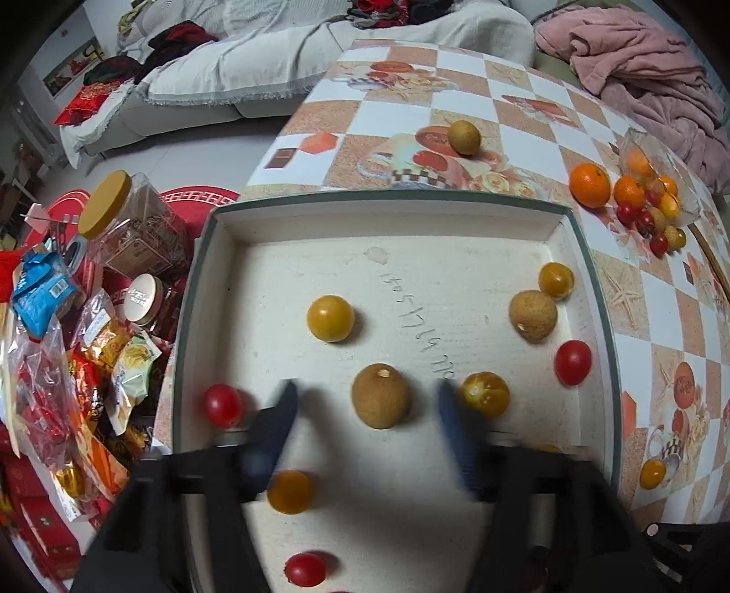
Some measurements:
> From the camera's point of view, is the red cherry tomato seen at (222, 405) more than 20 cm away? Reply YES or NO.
NO.
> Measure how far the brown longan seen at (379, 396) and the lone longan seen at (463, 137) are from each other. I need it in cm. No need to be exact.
Roughly 19 cm.
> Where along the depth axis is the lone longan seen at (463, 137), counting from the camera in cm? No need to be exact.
Roughly 17 cm.
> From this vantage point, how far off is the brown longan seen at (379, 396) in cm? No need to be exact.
Roughly 11 cm.
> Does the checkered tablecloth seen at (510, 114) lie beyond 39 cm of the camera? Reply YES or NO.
NO.
